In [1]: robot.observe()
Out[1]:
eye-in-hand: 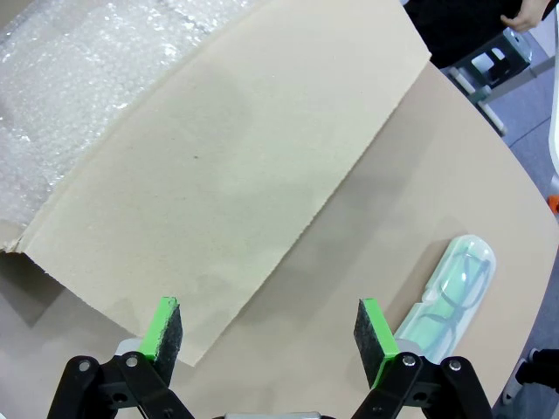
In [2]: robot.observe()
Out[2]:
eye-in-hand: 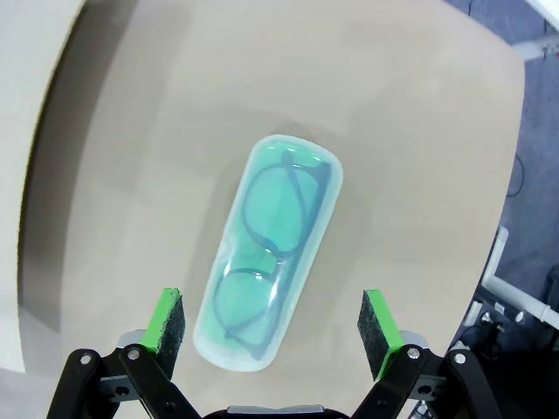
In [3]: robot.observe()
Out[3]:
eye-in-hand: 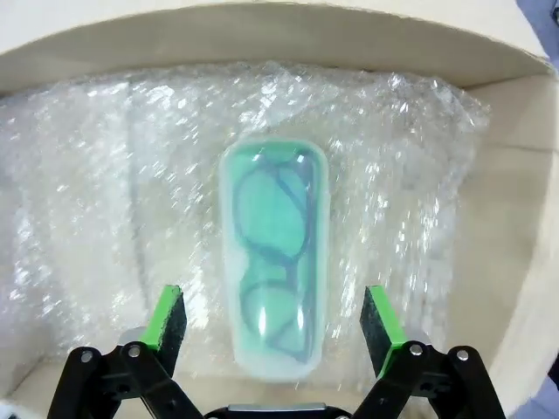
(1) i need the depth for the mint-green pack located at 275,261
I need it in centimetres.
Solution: 19.1 cm
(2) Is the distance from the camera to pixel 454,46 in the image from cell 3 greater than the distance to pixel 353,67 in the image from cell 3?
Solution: no
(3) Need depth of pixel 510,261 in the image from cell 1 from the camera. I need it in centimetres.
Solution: 30.3 cm
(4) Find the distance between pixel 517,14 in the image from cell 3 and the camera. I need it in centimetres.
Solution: 9.2 cm
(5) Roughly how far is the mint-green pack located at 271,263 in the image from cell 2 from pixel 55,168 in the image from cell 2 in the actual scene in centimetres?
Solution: 18.0 cm
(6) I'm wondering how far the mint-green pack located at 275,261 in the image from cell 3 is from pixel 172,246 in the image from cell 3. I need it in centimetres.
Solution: 7.3 cm
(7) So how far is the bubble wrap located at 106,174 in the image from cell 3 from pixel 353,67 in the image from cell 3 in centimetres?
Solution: 17.4 cm
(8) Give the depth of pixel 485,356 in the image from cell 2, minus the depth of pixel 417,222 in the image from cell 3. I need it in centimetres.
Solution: 97.6 cm
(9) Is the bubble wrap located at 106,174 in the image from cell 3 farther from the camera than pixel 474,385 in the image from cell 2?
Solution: yes
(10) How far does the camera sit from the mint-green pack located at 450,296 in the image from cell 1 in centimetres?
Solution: 26.1 cm
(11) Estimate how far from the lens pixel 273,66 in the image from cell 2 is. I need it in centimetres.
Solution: 20.3 cm
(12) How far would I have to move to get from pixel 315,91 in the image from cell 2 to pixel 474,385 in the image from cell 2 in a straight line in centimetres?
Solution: 19.7 cm
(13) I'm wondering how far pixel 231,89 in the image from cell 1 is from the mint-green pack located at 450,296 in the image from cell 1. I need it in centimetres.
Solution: 25.6 cm
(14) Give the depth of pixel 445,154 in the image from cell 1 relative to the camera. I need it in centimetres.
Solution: 29.2 cm
